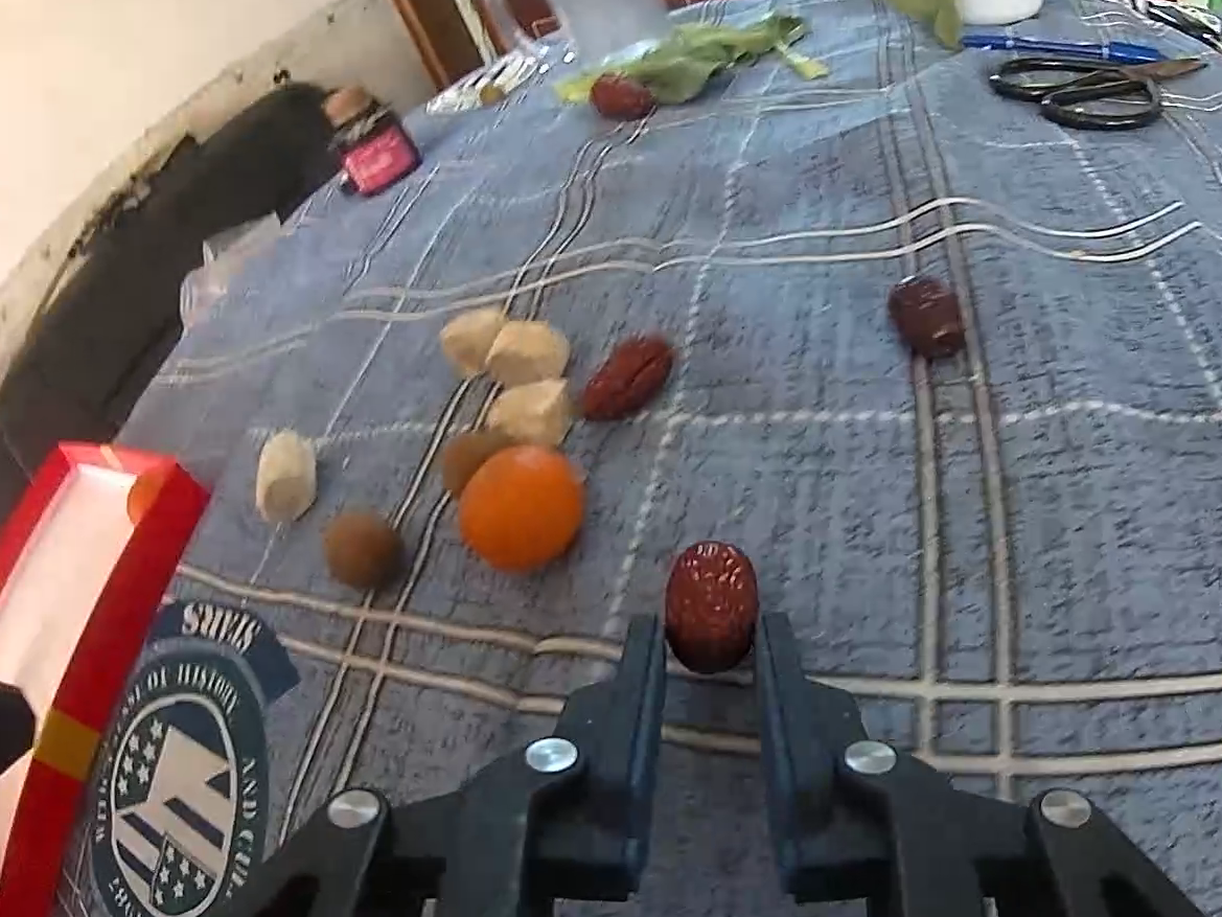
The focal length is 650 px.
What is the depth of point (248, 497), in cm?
21.5
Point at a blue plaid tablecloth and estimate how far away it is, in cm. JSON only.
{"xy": [1078, 519], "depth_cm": 12.5}
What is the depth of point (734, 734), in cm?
12.0
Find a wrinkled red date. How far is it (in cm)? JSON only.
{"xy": [712, 608], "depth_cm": 11.9}
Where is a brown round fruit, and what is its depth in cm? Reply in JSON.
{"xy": [362, 550], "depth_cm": 16.1}
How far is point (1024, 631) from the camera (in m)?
0.115
